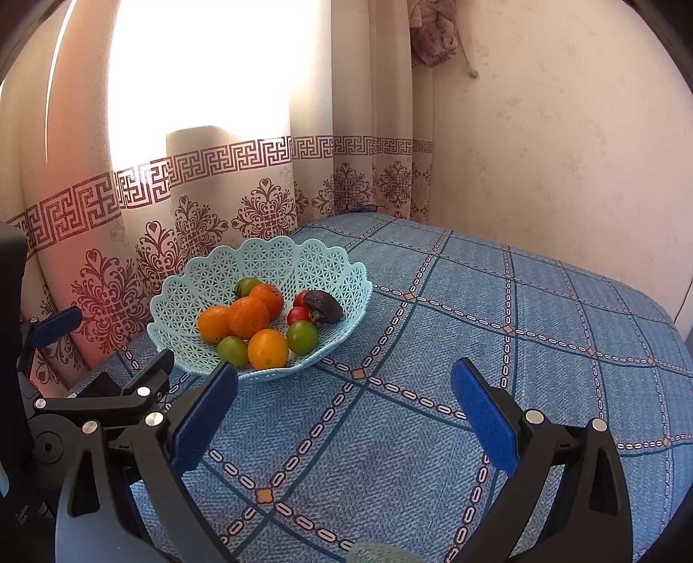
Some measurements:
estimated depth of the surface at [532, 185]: 82.3 centimeters
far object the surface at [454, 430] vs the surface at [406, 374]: the surface at [406, 374]
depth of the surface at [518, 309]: 29.0 centimeters
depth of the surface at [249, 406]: 19.3 centimeters
